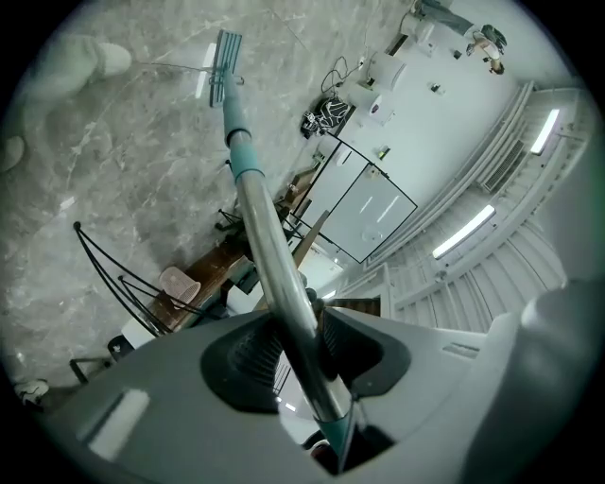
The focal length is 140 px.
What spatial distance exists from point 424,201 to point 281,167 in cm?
300.7

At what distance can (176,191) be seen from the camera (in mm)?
594

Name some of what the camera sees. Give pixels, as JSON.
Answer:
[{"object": "metal pole", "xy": [268, 261]}]

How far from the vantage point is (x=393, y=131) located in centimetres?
203.6

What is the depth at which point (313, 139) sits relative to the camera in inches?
70.85

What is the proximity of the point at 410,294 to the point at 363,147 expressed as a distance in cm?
284.6

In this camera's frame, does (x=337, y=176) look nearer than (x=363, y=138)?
No

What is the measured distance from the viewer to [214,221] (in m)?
1.11

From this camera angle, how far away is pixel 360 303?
2736 millimetres

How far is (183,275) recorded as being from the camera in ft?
2.99

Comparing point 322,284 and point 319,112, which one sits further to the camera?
point 322,284

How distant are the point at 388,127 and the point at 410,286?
303.2 cm

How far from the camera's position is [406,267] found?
2.50 metres

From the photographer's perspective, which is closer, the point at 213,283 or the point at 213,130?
the point at 213,130

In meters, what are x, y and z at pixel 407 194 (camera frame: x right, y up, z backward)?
(2.239, 0.976, -2.533)

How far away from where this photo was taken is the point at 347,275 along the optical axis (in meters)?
4.26

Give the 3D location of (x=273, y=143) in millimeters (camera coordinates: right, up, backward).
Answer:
(-249, 861, -1107)

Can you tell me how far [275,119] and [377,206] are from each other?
156.1cm
